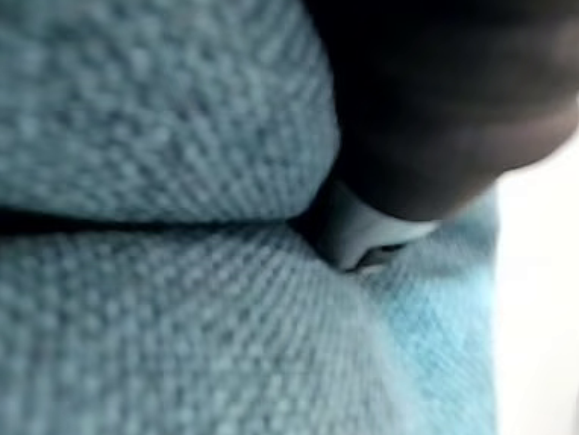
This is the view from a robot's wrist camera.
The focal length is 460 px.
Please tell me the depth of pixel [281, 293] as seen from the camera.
7.6 cm.
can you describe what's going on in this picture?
it's a blurry close-up of blue-grey woven padding, with a dark gap running between an upper and a lower section. a dark brown rounded object with a pale grey piece below it sits against the right side of the padding. the far right edge is bright white.
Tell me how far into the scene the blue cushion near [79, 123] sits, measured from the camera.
5.2 cm.
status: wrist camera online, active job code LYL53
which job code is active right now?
the active job code is LYL53.
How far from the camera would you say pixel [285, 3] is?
5.8 cm.
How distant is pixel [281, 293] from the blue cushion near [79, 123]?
4.1 cm.
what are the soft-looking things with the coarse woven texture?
blue-grey padded cushions, by the look of it
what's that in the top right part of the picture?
a dark brown, rounded object
